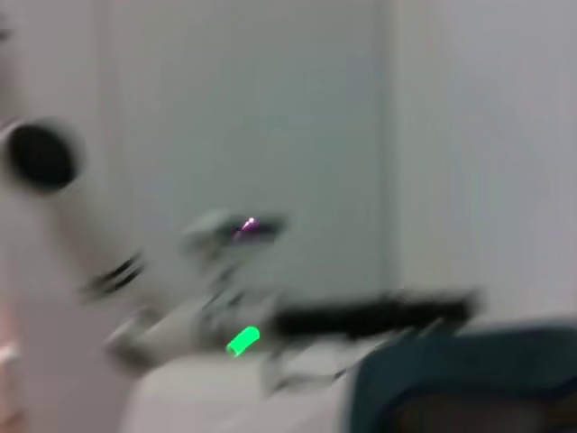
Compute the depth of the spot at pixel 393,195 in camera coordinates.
46.9 inches.
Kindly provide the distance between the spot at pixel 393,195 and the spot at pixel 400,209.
1.4 inches.
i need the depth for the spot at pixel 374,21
44.9 inches.
